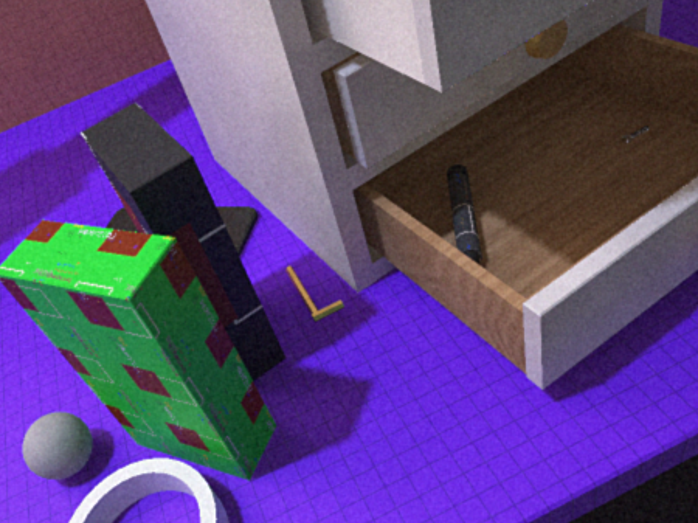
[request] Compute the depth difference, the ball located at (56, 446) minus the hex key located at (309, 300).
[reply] -85 millimetres.
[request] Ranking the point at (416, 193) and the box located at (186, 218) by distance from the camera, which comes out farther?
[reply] The point at (416, 193).
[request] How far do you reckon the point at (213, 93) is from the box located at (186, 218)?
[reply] 202 millimetres.
